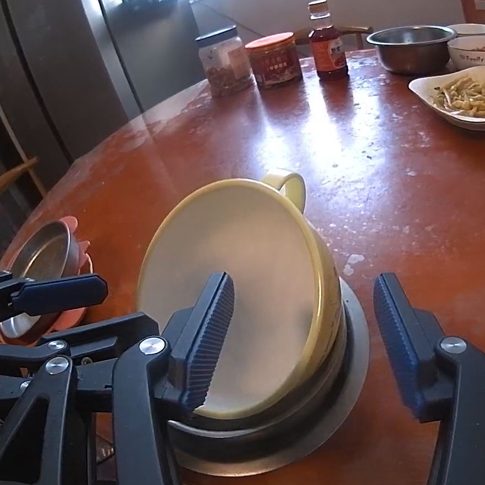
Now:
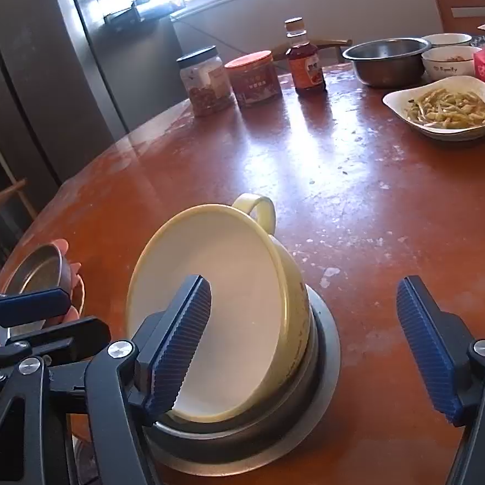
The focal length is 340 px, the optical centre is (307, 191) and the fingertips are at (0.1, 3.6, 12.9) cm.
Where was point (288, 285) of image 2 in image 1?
[323, 269]
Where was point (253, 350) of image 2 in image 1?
[279, 342]
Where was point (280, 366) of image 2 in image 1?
[311, 358]
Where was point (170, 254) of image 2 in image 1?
[188, 231]
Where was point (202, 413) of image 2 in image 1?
[221, 409]
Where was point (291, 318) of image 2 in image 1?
[325, 306]
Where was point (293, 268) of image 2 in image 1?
[326, 251]
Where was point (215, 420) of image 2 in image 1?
[235, 417]
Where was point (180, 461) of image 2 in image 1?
[196, 460]
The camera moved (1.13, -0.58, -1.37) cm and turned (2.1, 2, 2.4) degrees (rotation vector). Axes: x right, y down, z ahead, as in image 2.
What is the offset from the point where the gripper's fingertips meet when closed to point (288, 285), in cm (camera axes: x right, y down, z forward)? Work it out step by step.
Same point in image 1: (323, 269)
Lens distortion: small
Without the rotation = (323, 269) rotated by (-2.1, -2, -2.4) degrees = (315, 282)
Shift in x = 315 - 288 = 27 px
Pixels from centre = 315 - 307 = 8 px
Depth = (focal length * move right - pixels from centre * move ahead) / shift = (340 * 1.13 - 8 * (-1.37)) / 27 = (384.2 - (-10.96)) / 27 = 395.16 / 27 = 14.6 cm
Right of the camera: about -0.8 cm
Down from the camera: about 4.2 cm
Offset = (right, down, depth) - fingertips = (-0.8, 4.2, 14.6) - (0.1, 3.6, 12.9) = (-0.9, 0.6, 1.7) cm
Between the fingers? maybe
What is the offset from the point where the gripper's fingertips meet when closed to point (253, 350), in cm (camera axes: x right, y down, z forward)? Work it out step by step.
Same point in image 1: (279, 342)
Lens distortion: too large to triangulate
Depth by eye: about 14.8 cm
Right of the camera: about -2.6 cm
Down from the camera: about 7.6 cm
Offset = (right, down, depth) - fingertips = (-2.6, 7.6, 14.8) - (0.1, 3.6, 12.9) = (-2.7, 4.0, 1.9) cm
Between the fingers? no
